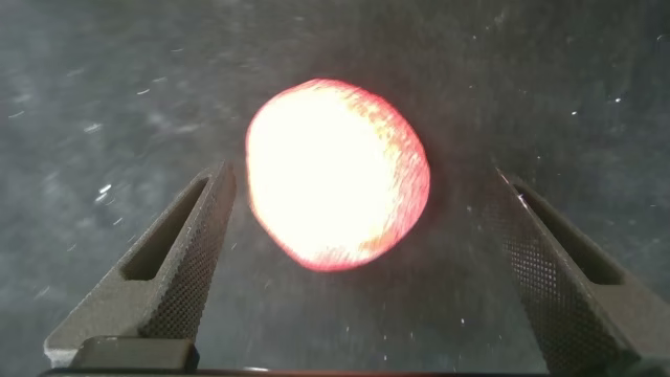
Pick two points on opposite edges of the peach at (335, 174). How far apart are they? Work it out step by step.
Physical span ~ 6.6 cm
Edge pixels: (271, 99), (395, 244)
Span in pixels = sqrt((395 - 271)**2 + (244 - 99)**2) = 191 px
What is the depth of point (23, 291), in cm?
21.1
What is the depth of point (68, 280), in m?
0.205
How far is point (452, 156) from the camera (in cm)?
16.1
